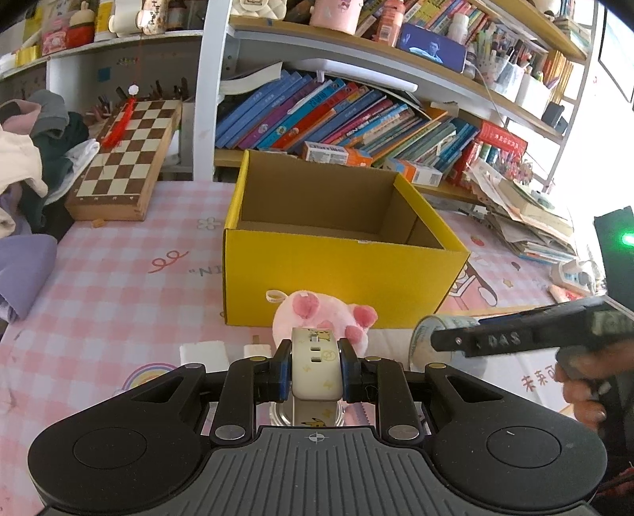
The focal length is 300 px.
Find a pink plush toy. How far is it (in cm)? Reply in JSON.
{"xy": [304, 309], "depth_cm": 23.2}
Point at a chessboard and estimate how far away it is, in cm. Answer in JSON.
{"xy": [115, 187], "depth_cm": 36.7}
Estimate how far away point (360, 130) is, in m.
0.612
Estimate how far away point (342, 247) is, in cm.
24.9
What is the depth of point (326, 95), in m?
0.550
